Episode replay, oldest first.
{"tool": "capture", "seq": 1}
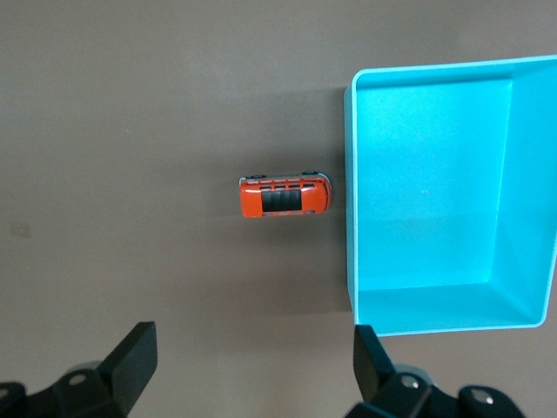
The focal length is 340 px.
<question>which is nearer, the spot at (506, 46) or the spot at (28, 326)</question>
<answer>The spot at (506, 46).</answer>
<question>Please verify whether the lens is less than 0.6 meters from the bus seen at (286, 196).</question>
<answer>Yes.</answer>
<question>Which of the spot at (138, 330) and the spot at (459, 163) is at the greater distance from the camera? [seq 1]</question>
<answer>The spot at (459, 163).</answer>
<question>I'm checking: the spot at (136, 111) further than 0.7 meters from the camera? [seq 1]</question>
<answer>No.</answer>
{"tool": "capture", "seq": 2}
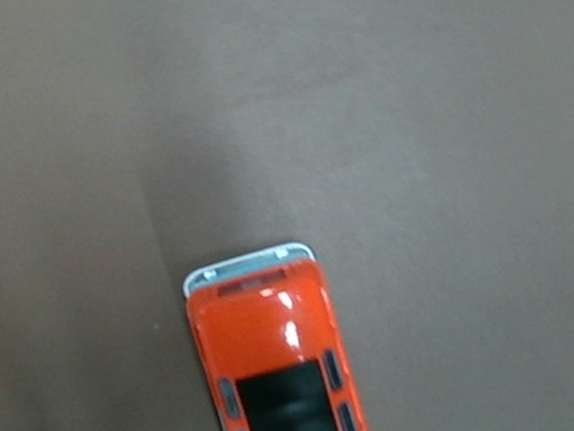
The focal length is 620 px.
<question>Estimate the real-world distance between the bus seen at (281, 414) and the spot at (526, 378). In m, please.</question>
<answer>~0.103 meters.</answer>
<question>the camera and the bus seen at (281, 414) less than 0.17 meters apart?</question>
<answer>No.</answer>
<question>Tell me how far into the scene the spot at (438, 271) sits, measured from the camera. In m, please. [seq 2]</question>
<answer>~0.255 meters.</answer>
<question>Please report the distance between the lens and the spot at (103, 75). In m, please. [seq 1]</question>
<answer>~0.428 meters.</answer>
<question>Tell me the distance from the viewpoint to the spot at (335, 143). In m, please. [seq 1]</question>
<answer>~0.452 meters.</answer>
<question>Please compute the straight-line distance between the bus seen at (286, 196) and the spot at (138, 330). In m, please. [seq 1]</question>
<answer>~0.288 meters.</answer>
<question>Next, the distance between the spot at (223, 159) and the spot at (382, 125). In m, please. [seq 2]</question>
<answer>~0.063 meters.</answer>
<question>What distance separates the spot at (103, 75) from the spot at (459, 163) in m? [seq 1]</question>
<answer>~0.489 meters.</answer>
